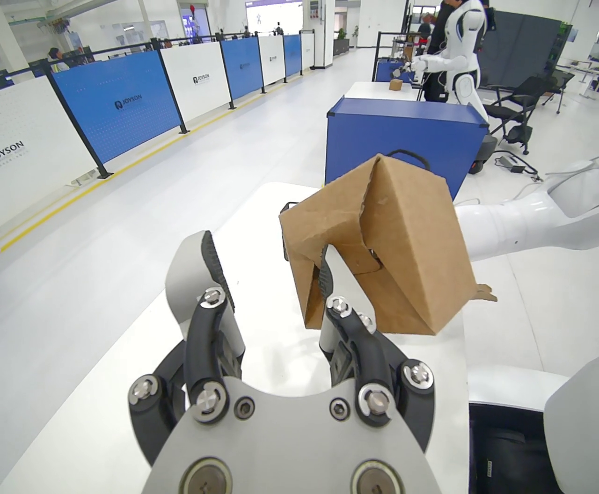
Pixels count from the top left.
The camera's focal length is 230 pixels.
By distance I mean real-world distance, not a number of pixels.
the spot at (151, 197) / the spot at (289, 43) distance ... 5.43 meters
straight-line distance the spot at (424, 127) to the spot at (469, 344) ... 0.99 meters
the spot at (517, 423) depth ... 0.57 meters
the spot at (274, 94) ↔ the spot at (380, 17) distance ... 3.75 meters
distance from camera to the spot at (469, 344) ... 1.00 meters
